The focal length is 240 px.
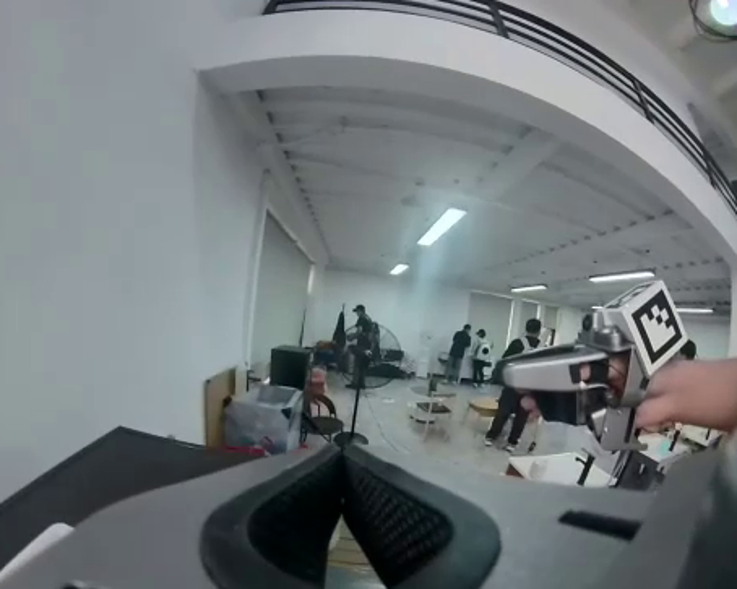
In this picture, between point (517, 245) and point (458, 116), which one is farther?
point (517, 245)

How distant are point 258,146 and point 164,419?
2.008 metres

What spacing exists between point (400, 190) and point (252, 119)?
1.728 meters

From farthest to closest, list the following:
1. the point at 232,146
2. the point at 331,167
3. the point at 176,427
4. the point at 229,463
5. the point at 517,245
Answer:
the point at 517,245 → the point at 331,167 → the point at 232,146 → the point at 176,427 → the point at 229,463

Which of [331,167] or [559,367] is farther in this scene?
[331,167]

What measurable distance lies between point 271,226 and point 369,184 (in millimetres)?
1260

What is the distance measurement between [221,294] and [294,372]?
1.350 meters

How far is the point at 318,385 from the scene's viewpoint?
3282 millimetres

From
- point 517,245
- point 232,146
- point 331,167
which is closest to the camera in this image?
point 232,146

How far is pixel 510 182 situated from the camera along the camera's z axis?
1851 millimetres

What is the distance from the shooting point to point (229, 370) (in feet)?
5.370

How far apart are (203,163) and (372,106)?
1.183 m

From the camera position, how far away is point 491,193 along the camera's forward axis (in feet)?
7.099

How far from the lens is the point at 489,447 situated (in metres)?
2.822

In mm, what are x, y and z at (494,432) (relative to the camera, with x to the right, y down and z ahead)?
(1831, 1882, 2979)

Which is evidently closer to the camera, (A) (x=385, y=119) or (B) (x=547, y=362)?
(B) (x=547, y=362)

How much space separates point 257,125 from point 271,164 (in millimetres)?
493

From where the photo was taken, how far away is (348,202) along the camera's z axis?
312.9 centimetres

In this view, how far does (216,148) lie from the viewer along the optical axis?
121.8cm

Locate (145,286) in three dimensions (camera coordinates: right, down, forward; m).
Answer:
(-0.957, -0.064, 0.812)

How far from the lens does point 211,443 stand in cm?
134.8

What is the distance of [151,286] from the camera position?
0.853 metres

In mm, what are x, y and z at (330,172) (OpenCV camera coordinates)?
(-376, -1296, 2470)
